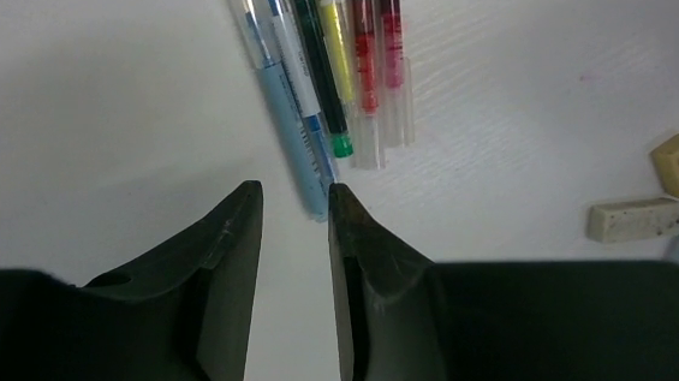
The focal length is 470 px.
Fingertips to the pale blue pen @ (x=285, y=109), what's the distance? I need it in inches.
3.0 inches.
